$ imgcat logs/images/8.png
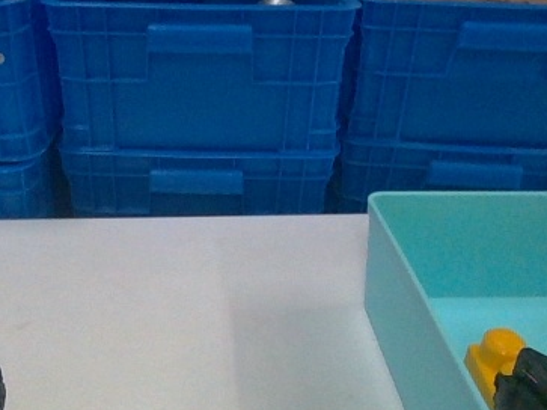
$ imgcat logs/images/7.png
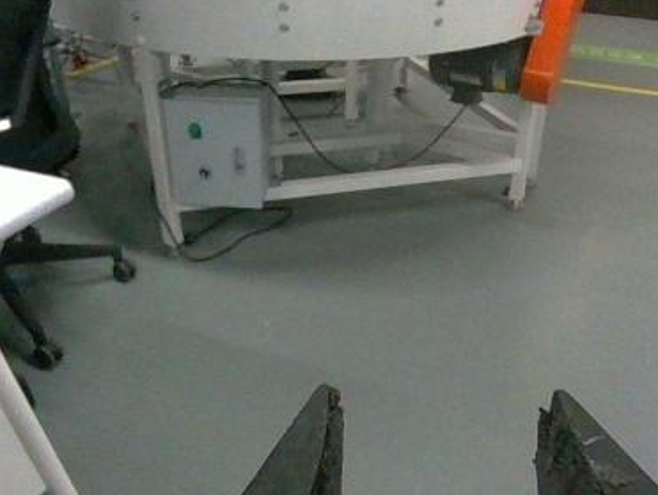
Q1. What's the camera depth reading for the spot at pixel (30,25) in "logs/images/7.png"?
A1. 1509 millimetres.

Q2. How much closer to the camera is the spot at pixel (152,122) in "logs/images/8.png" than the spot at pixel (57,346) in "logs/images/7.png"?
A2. 1086 millimetres.

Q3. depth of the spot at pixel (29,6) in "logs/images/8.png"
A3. 565 millimetres.

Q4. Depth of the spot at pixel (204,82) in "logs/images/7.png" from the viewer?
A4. 1948 millimetres.

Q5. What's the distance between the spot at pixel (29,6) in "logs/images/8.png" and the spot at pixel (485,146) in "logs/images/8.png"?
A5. 515 millimetres.

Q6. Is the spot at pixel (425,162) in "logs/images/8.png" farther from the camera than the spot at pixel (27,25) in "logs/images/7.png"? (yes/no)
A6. No.

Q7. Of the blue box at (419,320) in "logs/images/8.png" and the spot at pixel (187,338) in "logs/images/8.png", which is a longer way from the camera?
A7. The spot at pixel (187,338) in "logs/images/8.png".

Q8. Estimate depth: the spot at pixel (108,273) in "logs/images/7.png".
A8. 2049 millimetres.

